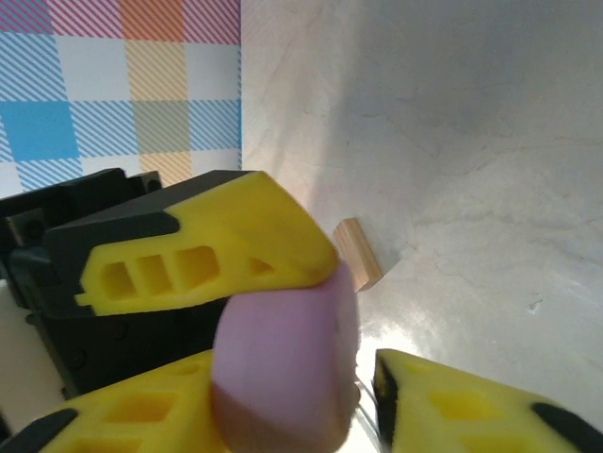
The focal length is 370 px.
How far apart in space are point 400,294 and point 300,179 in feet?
0.64

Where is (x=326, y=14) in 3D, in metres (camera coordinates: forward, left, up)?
(0.330, -0.026, 0.191)

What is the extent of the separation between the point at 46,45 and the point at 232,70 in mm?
264

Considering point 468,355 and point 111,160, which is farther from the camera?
point 111,160

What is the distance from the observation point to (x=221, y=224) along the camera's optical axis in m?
0.08

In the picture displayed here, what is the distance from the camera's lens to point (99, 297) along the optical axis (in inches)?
3.74

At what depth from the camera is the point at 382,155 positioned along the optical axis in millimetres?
287

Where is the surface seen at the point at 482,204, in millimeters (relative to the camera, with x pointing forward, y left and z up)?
(210, -106, 13)

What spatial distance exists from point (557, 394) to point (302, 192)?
299 mm

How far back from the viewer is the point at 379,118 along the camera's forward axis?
284 mm

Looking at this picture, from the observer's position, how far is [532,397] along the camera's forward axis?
0.07m

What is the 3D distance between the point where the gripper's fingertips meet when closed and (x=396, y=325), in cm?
22.7

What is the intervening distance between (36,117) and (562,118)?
0.64 meters

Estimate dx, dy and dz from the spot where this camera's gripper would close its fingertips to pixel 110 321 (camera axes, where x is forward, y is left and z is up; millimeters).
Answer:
(31, 64, 4)

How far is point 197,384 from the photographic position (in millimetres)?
71

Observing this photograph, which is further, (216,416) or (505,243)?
(505,243)

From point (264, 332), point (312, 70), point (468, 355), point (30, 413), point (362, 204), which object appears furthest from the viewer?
point (312, 70)

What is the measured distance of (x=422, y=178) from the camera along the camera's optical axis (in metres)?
0.25

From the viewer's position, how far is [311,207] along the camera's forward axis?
0.41 m

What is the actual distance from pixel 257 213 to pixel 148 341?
0.260ft

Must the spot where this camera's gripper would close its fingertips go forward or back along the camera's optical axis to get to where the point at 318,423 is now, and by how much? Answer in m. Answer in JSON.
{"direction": "back", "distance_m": 0.022}

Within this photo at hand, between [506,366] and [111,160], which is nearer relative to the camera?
[506,366]

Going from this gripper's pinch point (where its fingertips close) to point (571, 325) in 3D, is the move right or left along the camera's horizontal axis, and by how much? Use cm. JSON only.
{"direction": "right", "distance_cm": 12.9}

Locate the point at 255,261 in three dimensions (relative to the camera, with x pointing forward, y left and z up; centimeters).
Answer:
(8.3, 0.9, -0.8)

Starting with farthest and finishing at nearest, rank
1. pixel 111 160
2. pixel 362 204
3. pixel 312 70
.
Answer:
pixel 111 160, pixel 312 70, pixel 362 204

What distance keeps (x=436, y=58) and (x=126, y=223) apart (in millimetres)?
214

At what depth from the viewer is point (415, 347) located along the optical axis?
0.928 feet
